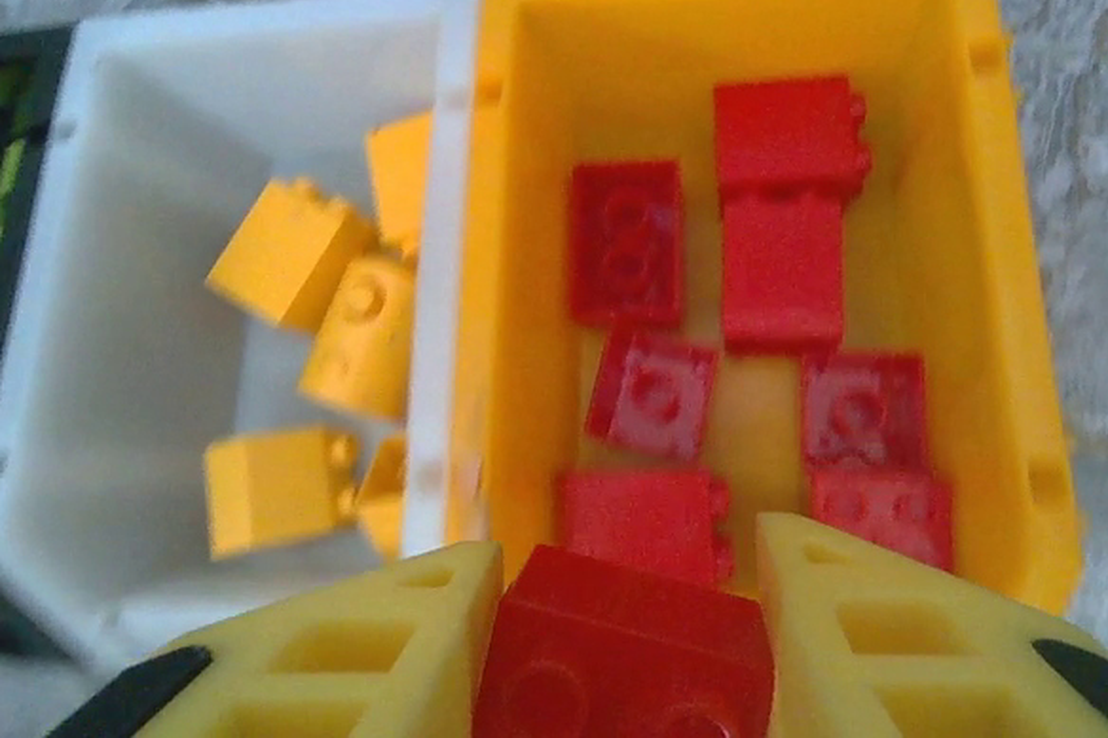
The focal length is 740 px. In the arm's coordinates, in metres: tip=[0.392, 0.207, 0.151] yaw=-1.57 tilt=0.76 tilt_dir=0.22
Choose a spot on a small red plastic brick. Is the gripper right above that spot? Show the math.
Small red plastic brick: pixel (623, 672)
Going straight down, the gripper lands at: (618, 564)
Gap right in the image ≈ 0.004 m
Gap up in the image ≈ -0.009 m
Image right, in the arm's axes = (cos(yaw), sin(yaw)) = (cos(-1.57), sin(-1.57)) = (0.001, -1.000)
Image up, in the arm's axes = (-sin(yaw), cos(yaw)) = (1.000, 0.001)
Move = gap right * image right + gap up * image up = 0.004 * (0.001, -1.000) + (-0.009) * (1.000, 0.001) = (-0.009, -0.004) m
Target = tip + move = (0.392, 0.207) + (-0.009, -0.004) = (0.383, 0.203) m
Length of the move = sqrt((-0.009)^2 + (-0.004)^2) = 0.010 m
Lined up (within 0.02 m)? 0.010 < 0.02, so yes
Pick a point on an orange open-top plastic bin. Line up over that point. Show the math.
Orange open-top plastic bin: pixel (991, 169)
Going straight down, the gripper lands at: (618, 564)
Gap right in the image ≈ 0.068 m
Gap up in the image ≈ 0.073 m
Image right, in the arm's axes = (cos(yaw), sin(yaw)) = (cos(-1.57), sin(-1.57)) = (0.001, -1.000)
Image up, in the arm's axes = (-sin(yaw), cos(yaw)) = (1.000, 0.001)
Move = gap right * image right + gap up * image up = 0.068 * (0.001, -1.000) + 0.073 * (1.000, 0.001) = (0.073, -0.068) m
Target = tip + move = (0.392, 0.207) + (0.073, -0.068) = (0.465, 0.139) m
Length of the move = sqrt(0.073^2 + (-0.068)^2) = 0.100 m
Lined up already (within 0.02 m)? 0.100 >= 0.02, so no
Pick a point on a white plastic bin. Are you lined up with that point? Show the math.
White plastic bin: pixel (95, 264)
Going straight down, the gripper lands at: (618, 564)
Gap right in the image ≈ -0.156 m
Gap up in the image ≈ 0.071 m
Image right, in the arm's axes = (cos(yaw), sin(yaw)) = (cos(-1.57), sin(-1.57)) = (0.001, -1.000)
Image up, in the arm's axes = (-sin(yaw), cos(yaw)) = (1.000, 0.001)
Move = gap right * image right + gap up * image up = -0.156 * (0.001, -1.000) + 0.071 * (1.000, 0.001) = (0.071, 0.156) m
Target = tip + move = (0.392, 0.207) + (0.071, 0.156) = (0.463, 0.363) m
Length of the move = sqrt(0.071^2 + 0.156^2) = 0.171 m
Lined up (within 0.02 m)? 0.171 >= 0.02, so no
